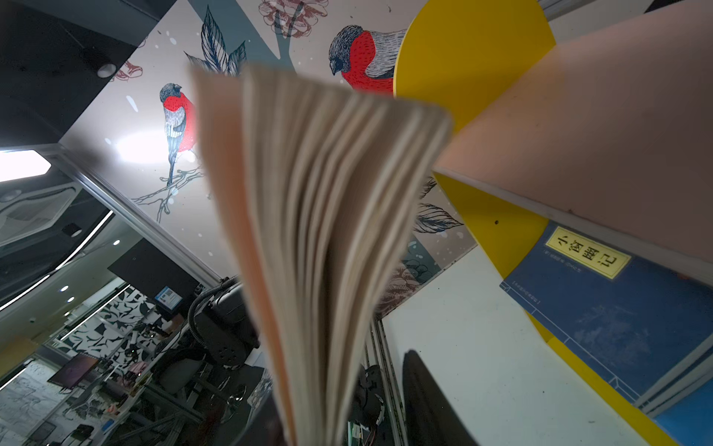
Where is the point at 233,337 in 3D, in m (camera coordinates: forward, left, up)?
(0.441, 0.215, -0.195)

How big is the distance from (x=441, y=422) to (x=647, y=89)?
0.223 metres

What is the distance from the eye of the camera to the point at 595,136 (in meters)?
0.157

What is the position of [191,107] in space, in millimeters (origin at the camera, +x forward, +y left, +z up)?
(641, 419, 266)

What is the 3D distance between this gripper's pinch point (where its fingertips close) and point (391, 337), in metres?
0.697

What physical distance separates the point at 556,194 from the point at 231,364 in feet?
1.708

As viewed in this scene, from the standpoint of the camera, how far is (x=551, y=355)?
1.449ft

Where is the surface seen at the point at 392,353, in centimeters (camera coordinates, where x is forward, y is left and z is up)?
(68.5, -10.2, -34.3)

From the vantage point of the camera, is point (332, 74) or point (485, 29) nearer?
point (485, 29)

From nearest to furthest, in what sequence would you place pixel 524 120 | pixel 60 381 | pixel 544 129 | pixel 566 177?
pixel 566 177
pixel 544 129
pixel 524 120
pixel 60 381

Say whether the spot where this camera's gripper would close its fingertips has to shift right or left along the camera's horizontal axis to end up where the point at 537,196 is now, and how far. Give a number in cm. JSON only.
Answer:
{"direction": "right", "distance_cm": 11.3}

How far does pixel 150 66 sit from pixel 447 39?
2.276 ft

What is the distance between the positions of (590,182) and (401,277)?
2.435 ft

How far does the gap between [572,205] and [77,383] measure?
12.226ft

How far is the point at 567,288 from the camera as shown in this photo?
32.2 centimetres

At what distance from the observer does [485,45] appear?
29.3 centimetres

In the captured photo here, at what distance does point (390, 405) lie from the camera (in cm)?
57.5

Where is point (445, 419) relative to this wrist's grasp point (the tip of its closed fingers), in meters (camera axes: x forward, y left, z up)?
(-0.031, -0.024, 0.003)

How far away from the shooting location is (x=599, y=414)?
358 mm

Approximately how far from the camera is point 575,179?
145 millimetres

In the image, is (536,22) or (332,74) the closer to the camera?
(536,22)

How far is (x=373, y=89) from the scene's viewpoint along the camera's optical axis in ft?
2.170

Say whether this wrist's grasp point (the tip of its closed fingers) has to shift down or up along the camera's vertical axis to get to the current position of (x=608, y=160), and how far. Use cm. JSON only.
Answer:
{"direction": "up", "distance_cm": 8.1}

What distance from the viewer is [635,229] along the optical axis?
107 millimetres

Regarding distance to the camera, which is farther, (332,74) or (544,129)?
(332,74)

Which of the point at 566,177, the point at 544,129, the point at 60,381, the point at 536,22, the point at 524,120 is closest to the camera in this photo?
the point at 566,177
